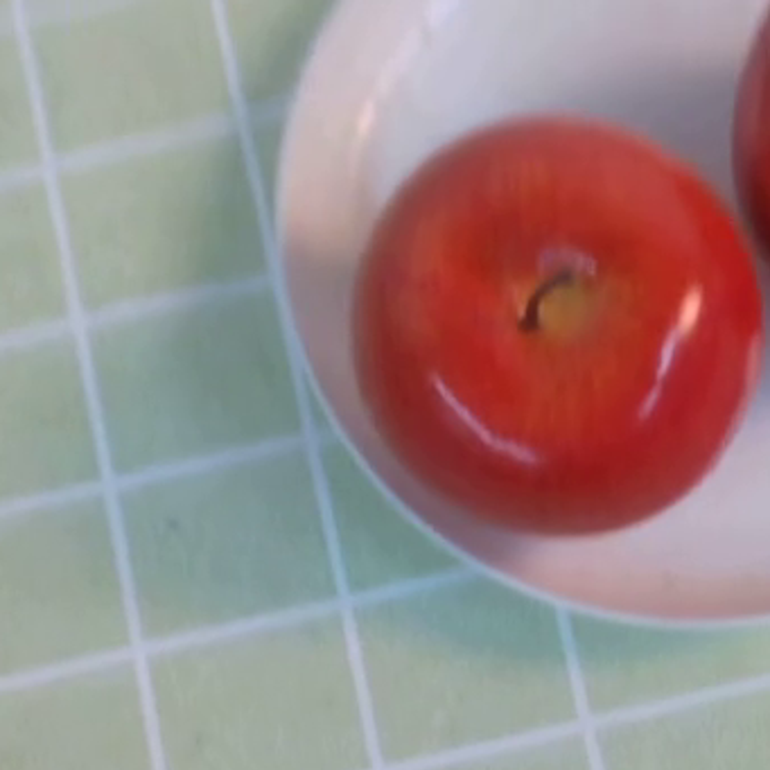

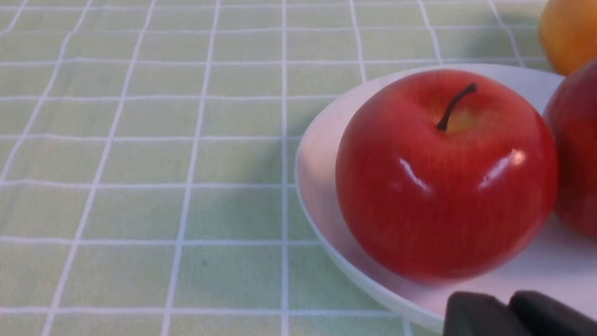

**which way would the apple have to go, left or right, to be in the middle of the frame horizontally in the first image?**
Left.

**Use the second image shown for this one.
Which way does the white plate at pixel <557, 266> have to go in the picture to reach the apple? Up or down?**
Up.

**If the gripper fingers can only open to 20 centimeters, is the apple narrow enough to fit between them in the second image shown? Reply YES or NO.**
YES.

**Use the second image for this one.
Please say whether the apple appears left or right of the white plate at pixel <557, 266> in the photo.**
Left.

